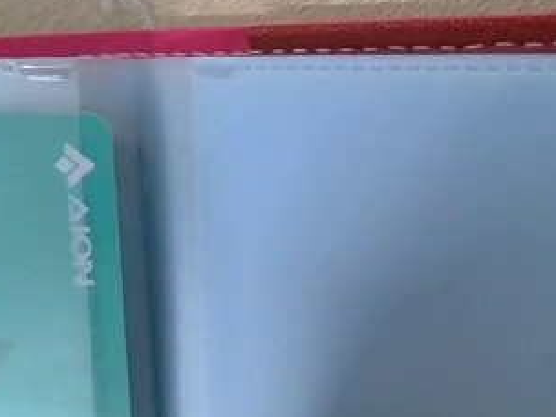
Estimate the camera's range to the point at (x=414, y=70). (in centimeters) Roughly 8.1 cm from the viewpoint.
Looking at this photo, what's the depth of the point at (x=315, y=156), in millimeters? About 86 mm.
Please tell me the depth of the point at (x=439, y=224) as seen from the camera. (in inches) 3.2 in, roughly.
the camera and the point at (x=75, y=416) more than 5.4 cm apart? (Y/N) Y
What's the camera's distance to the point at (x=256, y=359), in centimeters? About 9.3 cm from the camera.
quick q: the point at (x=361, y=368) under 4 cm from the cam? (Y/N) N
